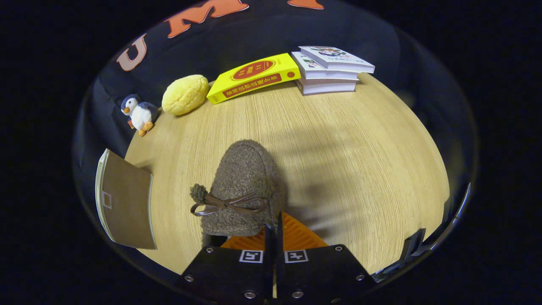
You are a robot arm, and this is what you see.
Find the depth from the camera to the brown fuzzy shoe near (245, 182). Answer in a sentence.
The camera is separated from the brown fuzzy shoe near (245, 182) by 12.9 centimeters.

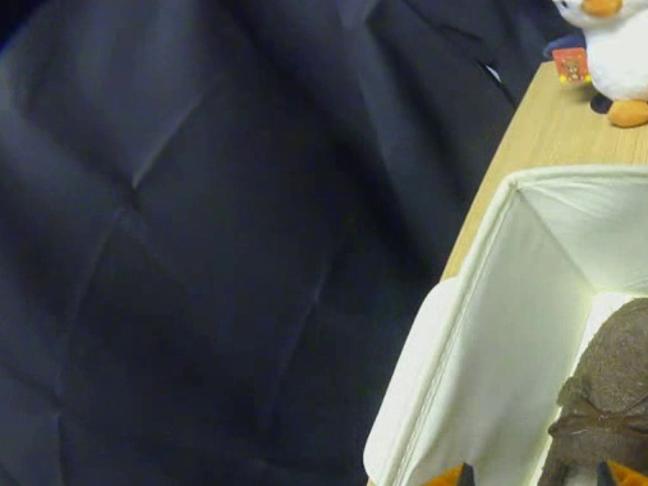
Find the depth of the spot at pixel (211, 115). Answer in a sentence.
The camera is separated from the spot at pixel (211, 115) by 71.5 centimeters.

